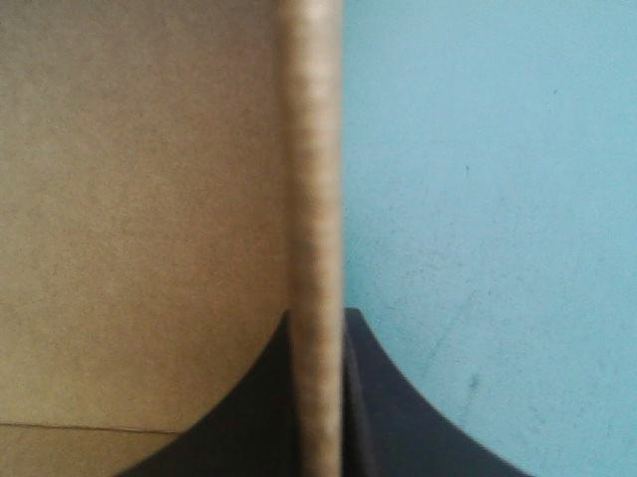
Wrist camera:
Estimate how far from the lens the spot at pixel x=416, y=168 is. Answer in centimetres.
Depth: 35.7 cm.
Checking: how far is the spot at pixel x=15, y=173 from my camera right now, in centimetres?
Roughly 16.4 cm.
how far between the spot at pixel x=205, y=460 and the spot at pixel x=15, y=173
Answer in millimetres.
roughly 141 mm
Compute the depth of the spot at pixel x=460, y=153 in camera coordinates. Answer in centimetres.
Roughly 35.8 cm from the viewpoint.
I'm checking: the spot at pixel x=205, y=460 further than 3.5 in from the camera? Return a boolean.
False
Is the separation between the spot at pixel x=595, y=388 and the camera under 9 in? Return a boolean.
False
